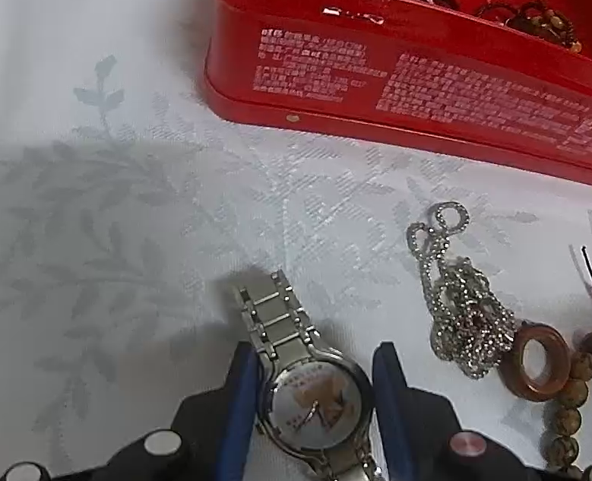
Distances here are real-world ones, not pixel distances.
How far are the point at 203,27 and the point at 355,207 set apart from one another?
10.5 centimetres

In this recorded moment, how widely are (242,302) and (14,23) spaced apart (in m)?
0.172

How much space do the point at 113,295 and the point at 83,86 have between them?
3.45 inches

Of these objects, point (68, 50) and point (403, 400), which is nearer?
point (403, 400)

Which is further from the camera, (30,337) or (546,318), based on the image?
(546,318)

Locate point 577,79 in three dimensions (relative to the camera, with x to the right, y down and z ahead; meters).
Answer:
(0.097, -0.057, 0.134)

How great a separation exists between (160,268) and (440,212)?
0.103 meters

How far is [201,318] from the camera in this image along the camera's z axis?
139mm

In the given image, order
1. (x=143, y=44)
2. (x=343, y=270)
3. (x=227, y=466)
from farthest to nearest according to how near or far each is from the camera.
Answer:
(x=143, y=44) → (x=343, y=270) → (x=227, y=466)

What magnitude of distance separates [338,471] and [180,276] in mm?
76

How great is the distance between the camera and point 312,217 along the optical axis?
16.0cm

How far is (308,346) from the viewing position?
0.128 metres

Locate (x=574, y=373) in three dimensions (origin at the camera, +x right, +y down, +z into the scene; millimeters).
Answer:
(105, 50, 149)

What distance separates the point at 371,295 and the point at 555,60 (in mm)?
101

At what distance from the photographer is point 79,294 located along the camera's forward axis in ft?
0.442

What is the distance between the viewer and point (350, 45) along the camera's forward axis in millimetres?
133

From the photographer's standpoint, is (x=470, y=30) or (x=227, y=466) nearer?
(x=227, y=466)

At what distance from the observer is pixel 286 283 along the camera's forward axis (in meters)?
0.141

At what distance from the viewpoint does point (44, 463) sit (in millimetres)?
113

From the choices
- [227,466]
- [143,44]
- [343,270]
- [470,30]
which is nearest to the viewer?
[227,466]

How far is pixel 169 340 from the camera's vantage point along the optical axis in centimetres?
13.5

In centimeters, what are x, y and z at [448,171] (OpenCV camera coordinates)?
(6.1, -2.8, 18.0)

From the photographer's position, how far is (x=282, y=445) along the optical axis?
4.73 inches
